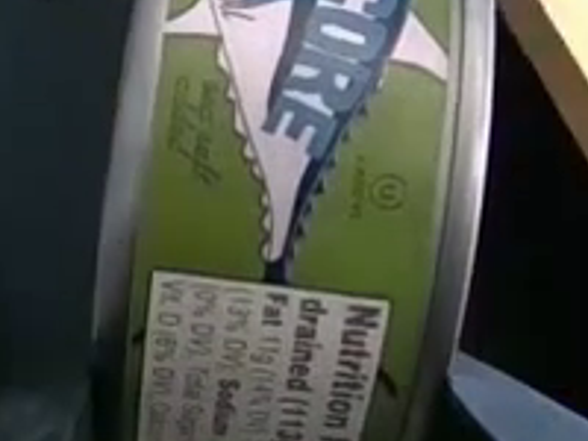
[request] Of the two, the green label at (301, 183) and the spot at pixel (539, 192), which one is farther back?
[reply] The spot at pixel (539, 192).
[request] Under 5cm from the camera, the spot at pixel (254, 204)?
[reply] No.
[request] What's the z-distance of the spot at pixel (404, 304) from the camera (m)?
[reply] Approx. 0.090m.
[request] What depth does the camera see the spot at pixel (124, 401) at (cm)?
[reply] Approx. 9.3cm.
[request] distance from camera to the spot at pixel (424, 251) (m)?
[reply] Approx. 0.090m.
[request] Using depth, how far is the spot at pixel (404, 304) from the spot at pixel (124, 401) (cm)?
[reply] Approx. 2.9cm.
